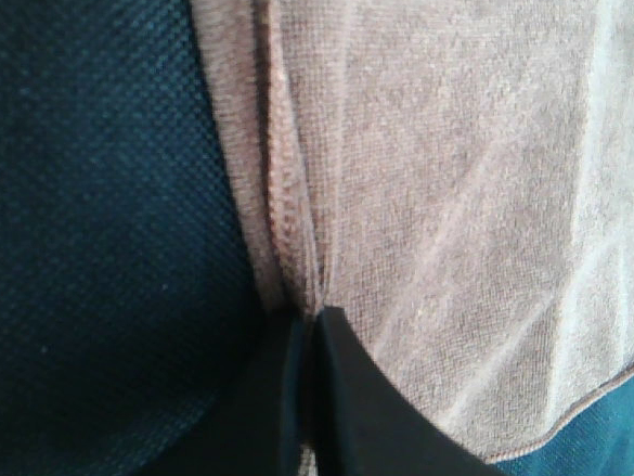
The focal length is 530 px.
is the towel at (447, 189) closer than 20 centimetres to the camera
Return a boolean.
True
Along the viewing direction, how far away is pixel (196, 110)? Round it. Spell it out.
Ten centimetres.
Pixel (567, 417) is how far from the camera? Round it. Spell it out.
Twenty-two centimetres.
Answer this for the image: pixel (209, 395) closer to the camera than pixel (604, 358)? Return a boolean.
True
How much distance lies between the towel at (447, 189) and pixel (218, 72), point to point? Round it. Spell it out.
Eight centimetres.
Between pixel (604, 358) and pixel (196, 110), how far is it? Round it. Spell it out.
Twenty-two centimetres.
